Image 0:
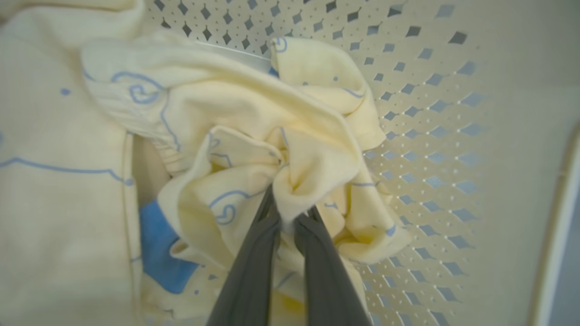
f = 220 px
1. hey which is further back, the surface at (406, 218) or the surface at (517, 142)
The surface at (406, 218) sits farther back.
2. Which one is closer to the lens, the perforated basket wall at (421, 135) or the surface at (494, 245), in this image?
That's the surface at (494, 245).
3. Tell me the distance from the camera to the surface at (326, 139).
99 mm, roughly.
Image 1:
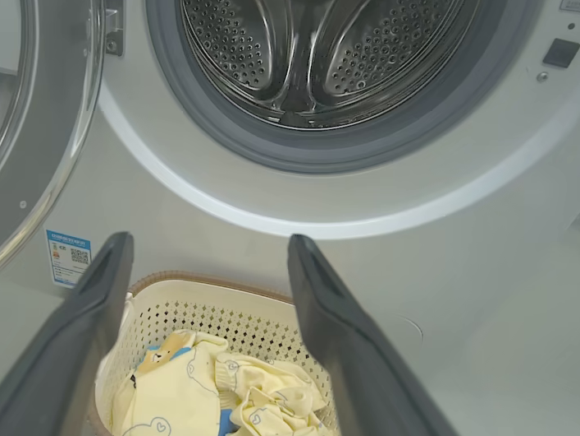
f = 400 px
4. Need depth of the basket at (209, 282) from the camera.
I'd say 524 mm.
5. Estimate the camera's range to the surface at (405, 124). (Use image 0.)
The surface at (405, 124) sits about 124 mm away.
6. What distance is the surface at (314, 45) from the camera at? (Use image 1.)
About 679 mm.
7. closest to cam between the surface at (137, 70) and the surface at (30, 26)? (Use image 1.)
The nearer one is the surface at (30, 26).
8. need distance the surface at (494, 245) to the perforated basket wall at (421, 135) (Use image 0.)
57 mm
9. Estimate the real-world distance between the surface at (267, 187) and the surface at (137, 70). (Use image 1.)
Just about 196 mm.
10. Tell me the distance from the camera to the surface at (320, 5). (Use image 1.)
Looks like 643 mm.
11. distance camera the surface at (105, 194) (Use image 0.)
I'd estimate 89 mm.
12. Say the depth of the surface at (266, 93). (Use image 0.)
97 mm, roughly.
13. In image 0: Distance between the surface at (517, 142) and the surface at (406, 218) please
That's roughly 62 mm.
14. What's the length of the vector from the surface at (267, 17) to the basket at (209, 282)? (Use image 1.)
Roughly 421 mm in a straight line.
